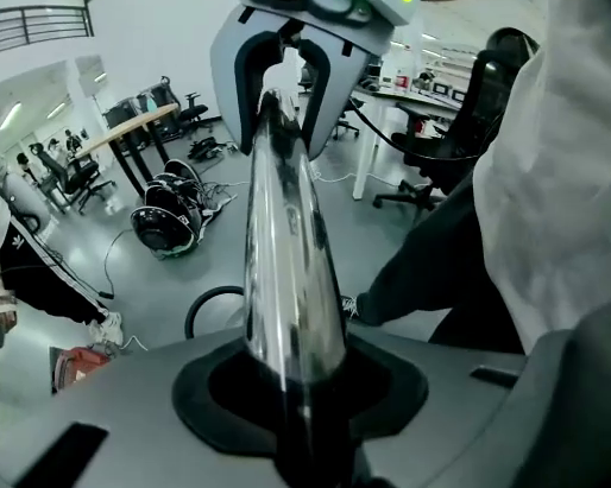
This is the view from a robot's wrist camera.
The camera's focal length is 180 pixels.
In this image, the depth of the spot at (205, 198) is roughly 1174 mm.
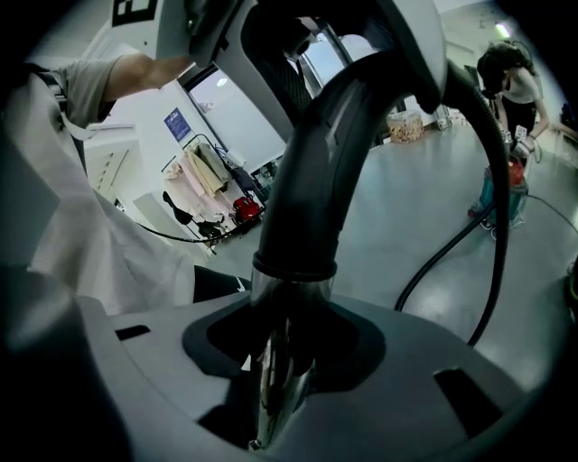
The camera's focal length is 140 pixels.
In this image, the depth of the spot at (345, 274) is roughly 845 mm.
